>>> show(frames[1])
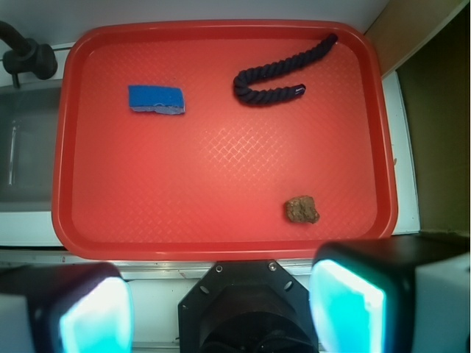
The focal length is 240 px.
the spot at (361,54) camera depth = 311 mm
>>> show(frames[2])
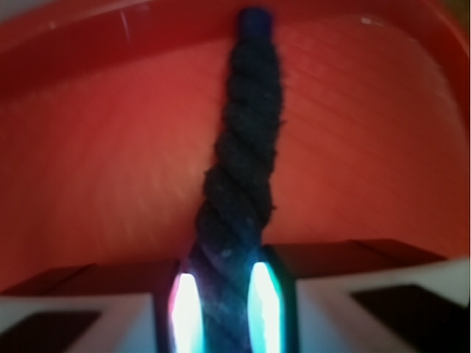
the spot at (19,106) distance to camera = 74 mm
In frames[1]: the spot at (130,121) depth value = 297 mm
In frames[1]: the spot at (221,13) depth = 301 mm
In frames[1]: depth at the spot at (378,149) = 295 mm
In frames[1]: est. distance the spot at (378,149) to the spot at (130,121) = 311 mm
